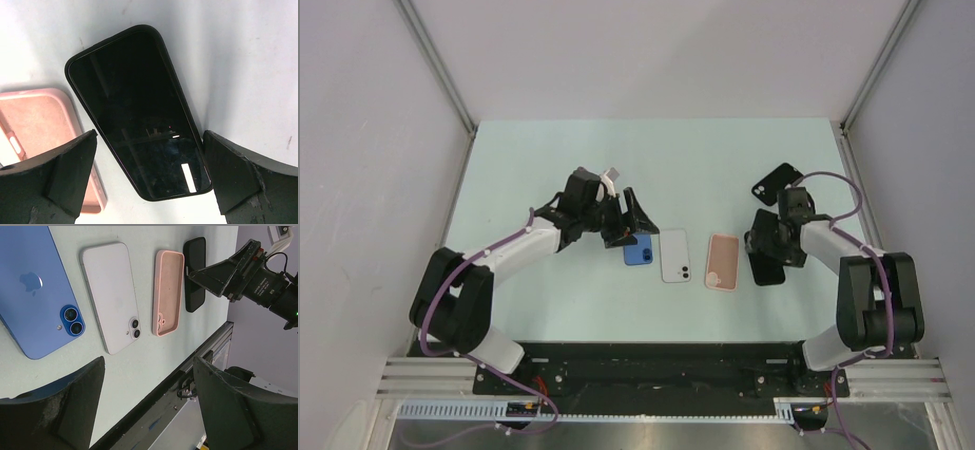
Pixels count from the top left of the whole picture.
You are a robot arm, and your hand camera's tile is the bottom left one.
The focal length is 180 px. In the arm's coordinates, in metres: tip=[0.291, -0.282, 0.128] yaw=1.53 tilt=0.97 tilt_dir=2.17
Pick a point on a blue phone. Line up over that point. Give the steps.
Blue phone: at (32, 291)
Going straight down, the gripper lands at: (78, 333)
Gap right in the picture ≈ -0.038 m
Gap up in the picture ≈ 0.052 m
Picture right, in the arm's axes = (cos(yaw), sin(yaw)) = (cos(1.53), sin(1.53)) = (0.041, 0.999)
Picture up, in the arm's axes = (-sin(yaw), cos(yaw)) = (-0.999, 0.041)
Move = gap right × picture right + gap up × picture up = -0.038 × (0.041, 0.999) + 0.052 × (-0.999, 0.041) = (-0.054, -0.036) m
Goal = tip + move = (0.291, -0.282) + (-0.054, -0.036) = (0.237, -0.318) m
Length of the move = √((-0.054)² + (-0.036)²) = 0.065 m
Lined up before moving (within 0.02 m)? 0.065 ≥ 0.02, so no
